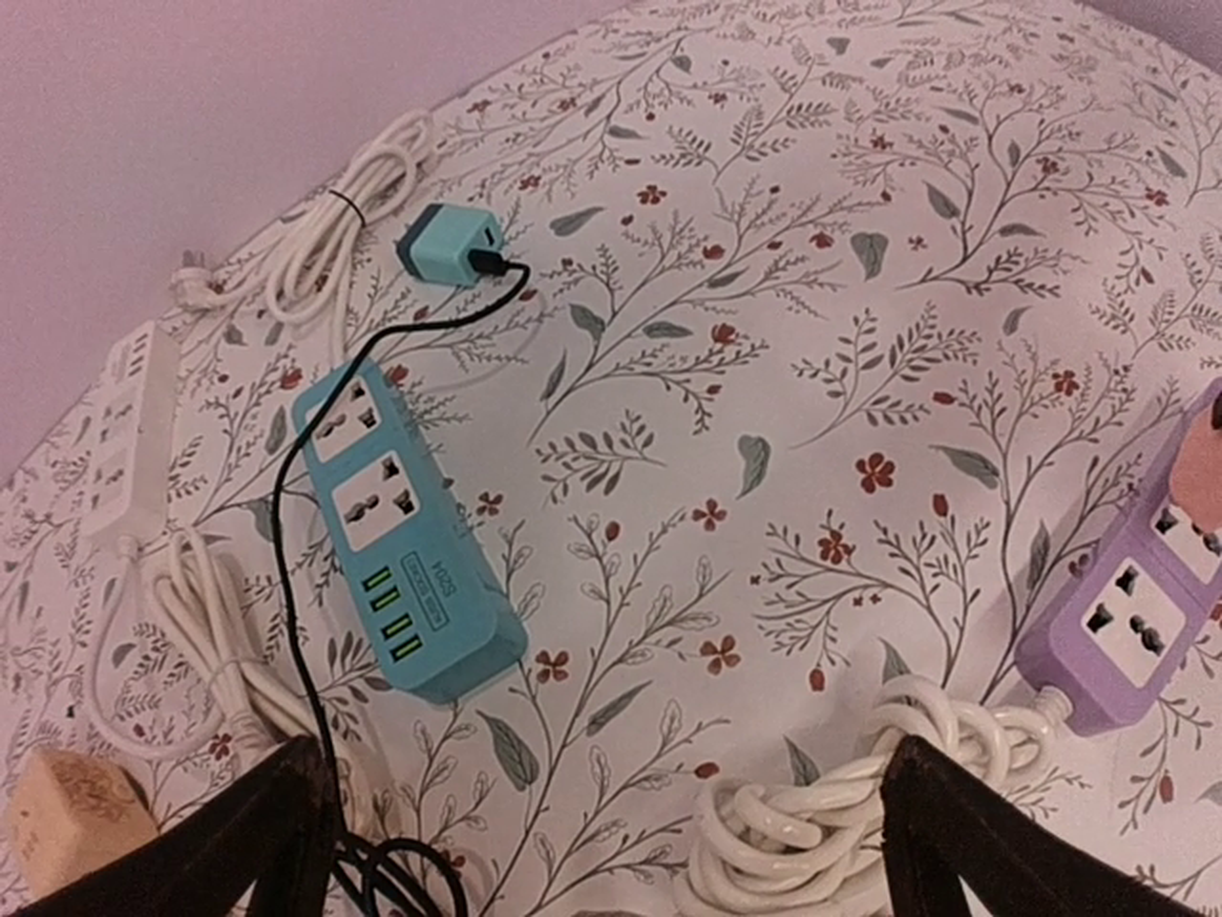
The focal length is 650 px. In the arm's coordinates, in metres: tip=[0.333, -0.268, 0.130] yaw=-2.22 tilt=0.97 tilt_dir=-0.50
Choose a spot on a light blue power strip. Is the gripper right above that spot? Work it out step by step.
Light blue power strip: at (440, 619)
Where the gripper would land: (685, 785)
Offset right in the picture ≈ -0.082 m
Offset up in the picture ≈ 0.056 m
Picture right, in the arm's axes = (cos(yaw), sin(yaw)) = (cos(-2.22), sin(-2.22)) = (-0.605, -0.797)
Picture up, in the arm's axes = (-sin(yaw), cos(yaw)) = (0.797, -0.605)
Move = offset right × picture right + offset up × picture up = -0.082 × (-0.605, -0.797) + 0.056 × (0.797, -0.605) = (0.094, 0.031) m
New position = tip + move = (0.333, -0.268) + (0.094, 0.031) = (0.427, -0.237) m
Distance to move = √(0.094² + 0.031²) = 0.099 m
Lined up (within 0.02 m)? 0.099 ≥ 0.02, so no
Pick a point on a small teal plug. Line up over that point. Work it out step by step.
Small teal plug: at (447, 247)
Where the gripper would land: (685, 785)
Offset right in the picture ≈ -0.109 m
Offset up in the picture ≈ 0.251 m
Picture right, in the arm's axes = (cos(yaw), sin(yaw)) = (cos(-2.22), sin(-2.22)) = (-0.605, -0.797)
Picture up, in the arm's axes = (-sin(yaw), cos(yaw)) = (0.797, -0.605)
Move = offset right × picture right + offset up × picture up = -0.109 × (-0.605, -0.797) + 0.251 × (0.797, -0.605) = (0.266, -0.065) m
New position = tip + move = (0.333, -0.268) + (0.266, -0.065) = (0.599, -0.333) m
Distance to move = √(0.266² + (-0.065)²) = 0.274 m
Already lined up (within 0.02 m)? 0.274 ≥ 0.02, so no
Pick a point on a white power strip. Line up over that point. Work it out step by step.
White power strip: at (138, 390)
Where the gripper would land: (685, 785)
Offset right in the picture ≈ -0.322 m
Offset up in the picture ≈ 0.194 m
Picture right, in the arm's axes = (cos(yaw), sin(yaw)) = (cos(-2.22), sin(-2.22)) = (-0.605, -0.797)
Picture up, in the arm's axes = (-sin(yaw), cos(yaw)) = (0.797, -0.605)
Move = offset right × picture right + offset up × picture up = -0.322 × (-0.605, -0.797) + 0.194 × (0.797, -0.605) = (0.349, 0.139) m
New position = tip + move = (0.333, -0.268) + (0.349, 0.139) = (0.682, -0.129) m
Distance to move = √(0.349² + 0.139²) = 0.376 m
Already lined up (within 0.02 m)? 0.376 ≥ 0.02, so no
